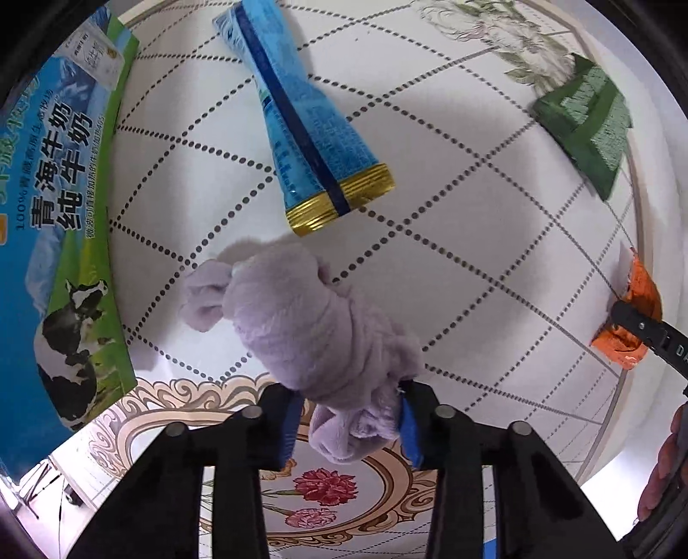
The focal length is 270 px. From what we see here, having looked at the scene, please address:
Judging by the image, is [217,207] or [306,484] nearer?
[217,207]

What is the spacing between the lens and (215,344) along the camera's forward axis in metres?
0.130

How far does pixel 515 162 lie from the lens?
121mm

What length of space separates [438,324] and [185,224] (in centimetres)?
14.5

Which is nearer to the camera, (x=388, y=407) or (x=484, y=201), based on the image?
(x=388, y=407)

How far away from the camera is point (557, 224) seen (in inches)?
5.09

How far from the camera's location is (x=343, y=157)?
0.306ft

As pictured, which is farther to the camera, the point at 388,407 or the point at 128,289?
the point at 128,289

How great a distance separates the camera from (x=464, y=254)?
0.424ft

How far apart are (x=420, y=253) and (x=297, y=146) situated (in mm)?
77

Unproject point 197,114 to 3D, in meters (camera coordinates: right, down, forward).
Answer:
(-0.083, -0.099, 0.104)

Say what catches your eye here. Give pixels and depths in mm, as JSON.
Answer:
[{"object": "purple plush toy", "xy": [310, 327], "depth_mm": 92}]

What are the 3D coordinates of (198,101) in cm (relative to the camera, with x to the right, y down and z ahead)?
(-8.3, -10.8, 10.3)

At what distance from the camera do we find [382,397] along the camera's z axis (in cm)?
9.9

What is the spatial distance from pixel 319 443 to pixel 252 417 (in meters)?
0.048

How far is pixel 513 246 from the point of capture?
13.0 centimetres

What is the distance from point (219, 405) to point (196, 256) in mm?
89

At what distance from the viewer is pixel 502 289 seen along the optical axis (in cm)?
13.5
